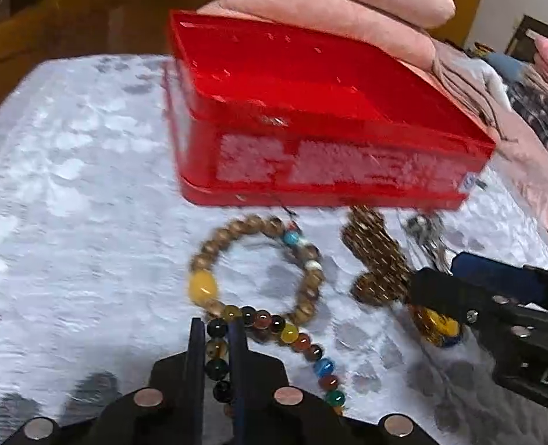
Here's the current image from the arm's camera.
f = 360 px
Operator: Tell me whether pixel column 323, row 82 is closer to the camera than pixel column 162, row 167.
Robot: No.
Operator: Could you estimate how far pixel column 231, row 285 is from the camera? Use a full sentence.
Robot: From where the picture was taken, pixel column 231, row 285 is about 0.172 metres away.
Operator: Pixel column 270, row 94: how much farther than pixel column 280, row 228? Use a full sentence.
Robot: Subtracting the depth of pixel column 280, row 228 from that of pixel column 270, row 94 gives 0.156 metres.
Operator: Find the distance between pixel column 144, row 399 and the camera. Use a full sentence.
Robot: The range from the camera to pixel column 144, row 399 is 0.072 metres.
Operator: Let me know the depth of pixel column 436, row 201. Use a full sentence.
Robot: As far as I can tell, pixel column 436, row 201 is 0.269 metres from the camera.
